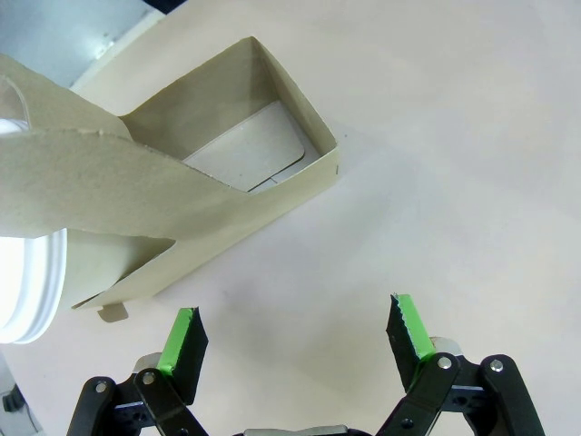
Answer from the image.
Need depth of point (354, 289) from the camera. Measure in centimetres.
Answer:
In this image, the depth of point (354, 289) is roughly 23.1 cm.
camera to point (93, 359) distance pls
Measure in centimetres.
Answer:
Point (93, 359) appears at a camera distance of 25.7 cm.
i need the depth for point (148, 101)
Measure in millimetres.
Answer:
From where the picture was taken, point (148, 101) is about 184 mm away.
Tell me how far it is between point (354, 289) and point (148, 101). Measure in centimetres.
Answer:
Between point (354, 289) and point (148, 101), the distance is 18.9 cm.
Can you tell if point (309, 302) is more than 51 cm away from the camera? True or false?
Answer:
False.
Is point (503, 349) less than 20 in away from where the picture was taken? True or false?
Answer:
True.
